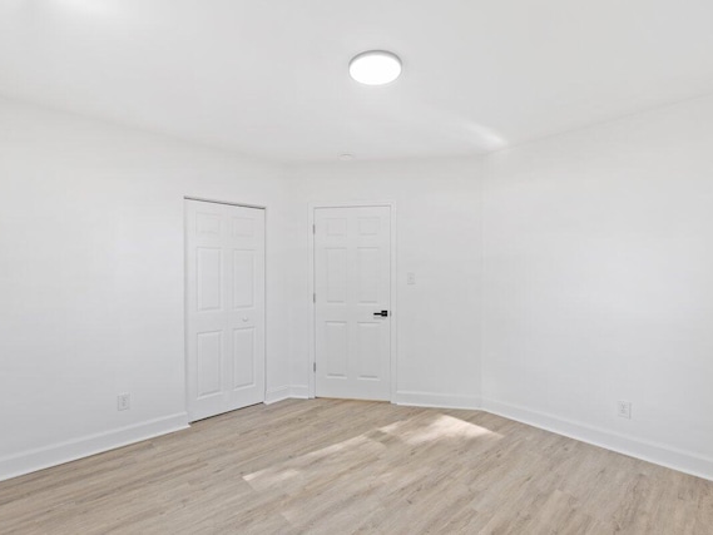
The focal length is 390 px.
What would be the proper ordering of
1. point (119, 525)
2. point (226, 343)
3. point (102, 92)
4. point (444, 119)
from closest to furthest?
point (119, 525) → point (102, 92) → point (444, 119) → point (226, 343)

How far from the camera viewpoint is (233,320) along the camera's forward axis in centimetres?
377

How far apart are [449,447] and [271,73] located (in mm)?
2893

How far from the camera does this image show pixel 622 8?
5.74ft

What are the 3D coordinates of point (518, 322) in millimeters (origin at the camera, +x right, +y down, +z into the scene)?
(1499, 513, 3648)

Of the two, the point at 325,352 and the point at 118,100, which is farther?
the point at 325,352

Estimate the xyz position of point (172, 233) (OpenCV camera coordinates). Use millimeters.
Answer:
(-1580, -289, 3290)

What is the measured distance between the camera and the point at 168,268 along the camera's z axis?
327cm

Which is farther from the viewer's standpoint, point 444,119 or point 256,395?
point 256,395

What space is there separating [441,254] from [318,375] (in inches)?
71.6

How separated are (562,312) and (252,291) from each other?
9.40 ft

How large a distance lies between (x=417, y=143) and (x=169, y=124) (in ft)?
6.82

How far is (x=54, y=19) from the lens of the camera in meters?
1.76

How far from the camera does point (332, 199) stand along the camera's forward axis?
4120 millimetres

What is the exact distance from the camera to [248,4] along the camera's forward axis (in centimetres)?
169

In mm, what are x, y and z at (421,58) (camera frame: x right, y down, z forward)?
(351, -1134, 2115)

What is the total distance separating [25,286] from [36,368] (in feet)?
1.87

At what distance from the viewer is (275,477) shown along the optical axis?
253cm

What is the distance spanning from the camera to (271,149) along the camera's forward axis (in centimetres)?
367

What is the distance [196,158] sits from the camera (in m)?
3.45

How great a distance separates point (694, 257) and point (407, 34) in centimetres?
243

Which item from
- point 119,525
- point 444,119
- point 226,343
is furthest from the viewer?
point 226,343
